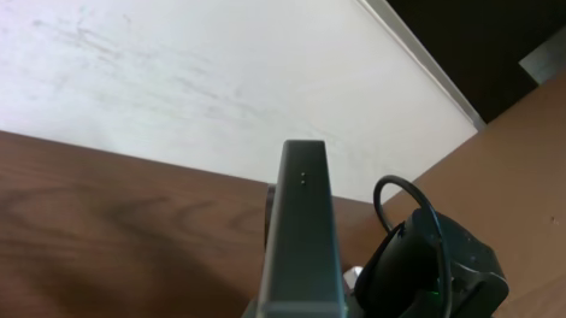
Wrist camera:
distance camera to the spot at pixel 364,93 (cm):
69.1
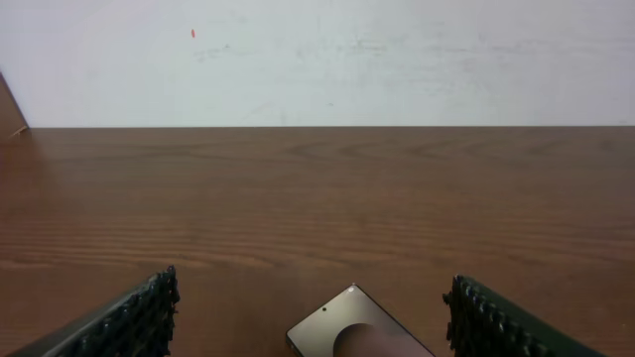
distance camera to the spot at pixel 13,260 (cm):
32.8
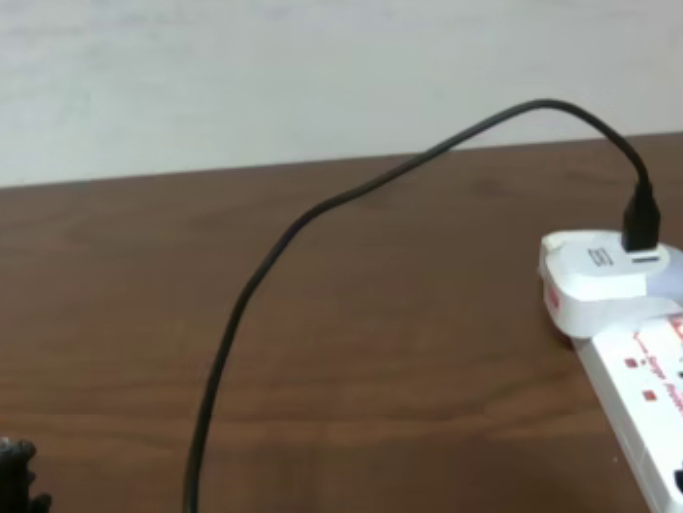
distance camera to the spot at pixel 454,485 (cm):
29.6
